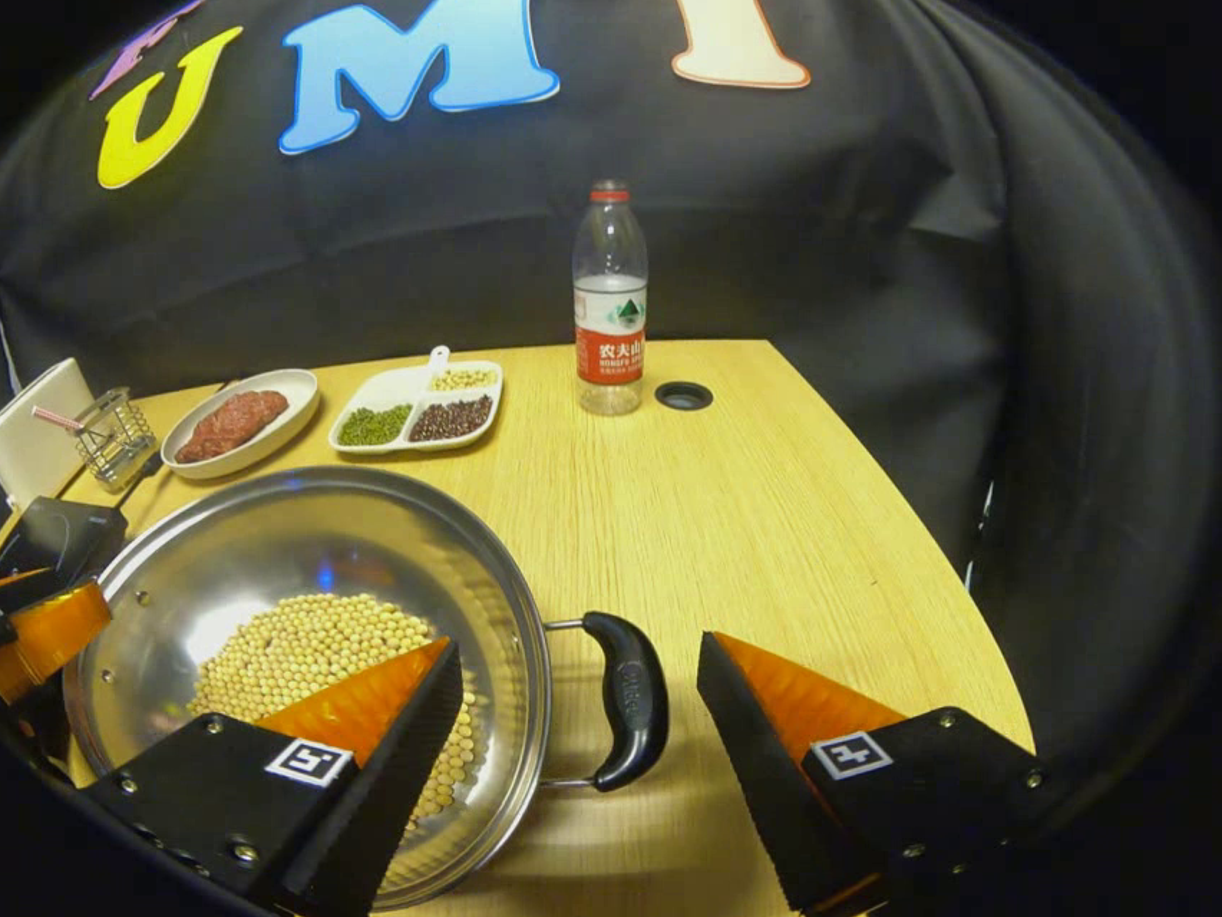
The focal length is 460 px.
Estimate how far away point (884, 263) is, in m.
0.44
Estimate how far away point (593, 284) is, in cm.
34.5
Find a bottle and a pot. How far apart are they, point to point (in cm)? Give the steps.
Bottle: pixel (610, 241), depth ≈ 32.4 cm
Pot: pixel (323, 528), depth ≈ 24.1 cm
Offset in the image plane ≈ 29.8 cm
Depth offset = 32.4 - 24.1 = 8.3 cm
Straight-line distance = √(offset in the image plane² + depth offset²) = √(29.8² + 8.3²) = 30.9 cm
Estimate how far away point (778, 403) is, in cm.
40.8
